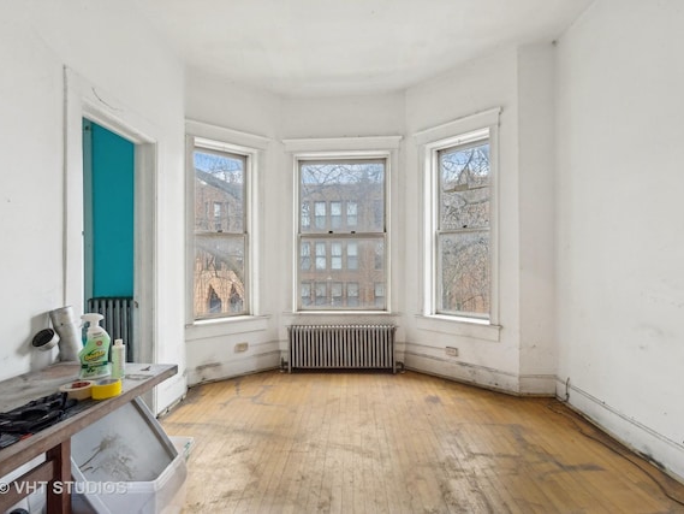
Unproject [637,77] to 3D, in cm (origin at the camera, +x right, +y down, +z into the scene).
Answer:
(192, -116, 271)

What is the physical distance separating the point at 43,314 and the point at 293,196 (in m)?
3.01

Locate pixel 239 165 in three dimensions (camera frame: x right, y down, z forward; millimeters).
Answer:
(-1134, -1013, 4608)

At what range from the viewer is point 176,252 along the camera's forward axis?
3.74m

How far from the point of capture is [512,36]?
3.62 m

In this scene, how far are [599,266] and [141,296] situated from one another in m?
3.55

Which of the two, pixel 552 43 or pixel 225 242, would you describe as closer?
pixel 552 43

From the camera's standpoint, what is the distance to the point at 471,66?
4.11 meters

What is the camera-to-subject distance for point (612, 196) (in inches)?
117

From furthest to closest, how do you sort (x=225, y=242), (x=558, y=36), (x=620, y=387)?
(x=225, y=242) → (x=558, y=36) → (x=620, y=387)

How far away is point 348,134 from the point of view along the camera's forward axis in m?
4.73

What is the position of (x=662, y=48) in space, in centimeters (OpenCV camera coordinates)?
(192, -124, 250)

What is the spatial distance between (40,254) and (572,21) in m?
4.09

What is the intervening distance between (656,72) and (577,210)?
1127mm

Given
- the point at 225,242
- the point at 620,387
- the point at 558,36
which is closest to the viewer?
the point at 620,387

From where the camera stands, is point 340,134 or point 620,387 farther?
point 340,134

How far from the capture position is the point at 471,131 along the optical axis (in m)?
4.13

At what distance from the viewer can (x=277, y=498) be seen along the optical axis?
220cm

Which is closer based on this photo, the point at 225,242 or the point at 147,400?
the point at 147,400

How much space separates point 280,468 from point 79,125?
91.3 inches

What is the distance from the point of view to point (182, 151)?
3848 mm

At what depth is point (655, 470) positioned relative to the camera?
2.48 m

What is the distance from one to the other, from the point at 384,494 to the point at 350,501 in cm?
20
